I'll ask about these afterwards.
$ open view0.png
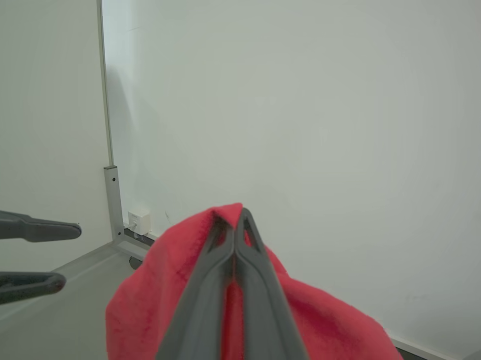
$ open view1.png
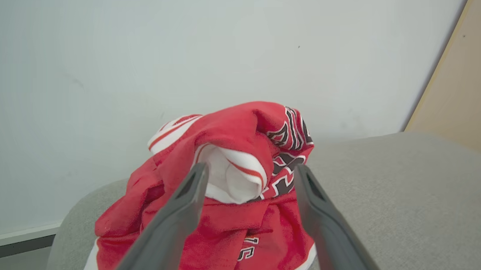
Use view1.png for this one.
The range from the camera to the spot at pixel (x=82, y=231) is 25.9 centimeters.
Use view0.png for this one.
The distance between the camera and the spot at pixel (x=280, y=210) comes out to 70.5 centimeters.
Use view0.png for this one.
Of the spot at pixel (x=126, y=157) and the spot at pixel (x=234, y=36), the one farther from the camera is the spot at pixel (x=126, y=157).
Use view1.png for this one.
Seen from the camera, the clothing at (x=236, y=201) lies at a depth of 16.1 centimeters.
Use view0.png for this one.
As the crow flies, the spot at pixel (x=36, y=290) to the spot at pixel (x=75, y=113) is 78.8 centimeters.
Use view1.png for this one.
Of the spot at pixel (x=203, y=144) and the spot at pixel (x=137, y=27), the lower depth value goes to the spot at pixel (x=203, y=144).
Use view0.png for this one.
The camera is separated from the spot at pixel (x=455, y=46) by 45.3 centimeters.
